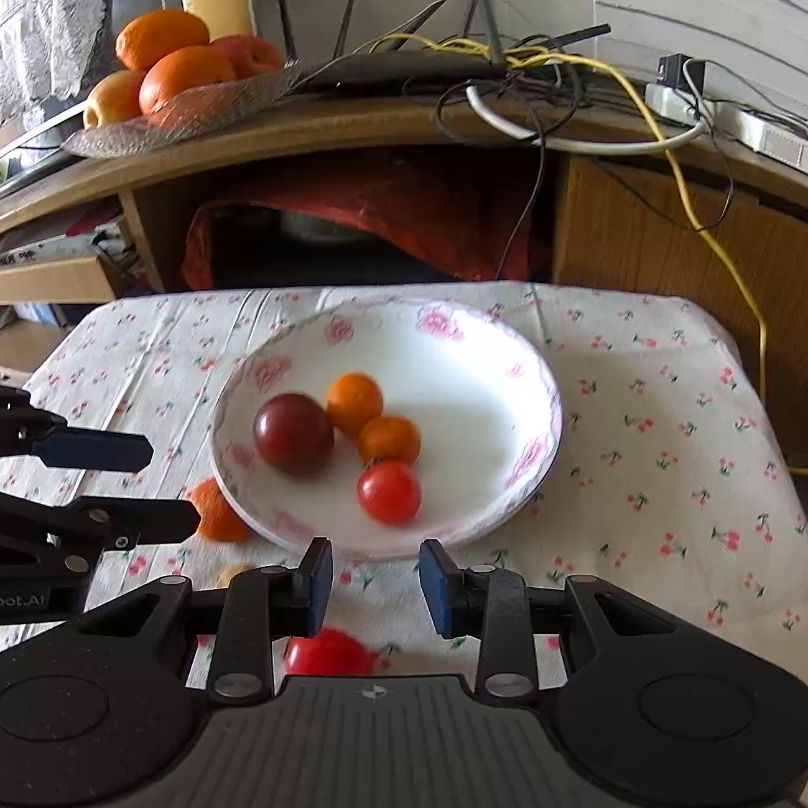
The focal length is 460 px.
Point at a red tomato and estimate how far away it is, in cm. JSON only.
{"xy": [389, 492], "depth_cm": 19.9}
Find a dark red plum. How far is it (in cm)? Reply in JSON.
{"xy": [292, 433], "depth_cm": 21.5}
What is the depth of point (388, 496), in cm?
19.9
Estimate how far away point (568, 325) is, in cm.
29.4
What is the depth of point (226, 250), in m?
0.44
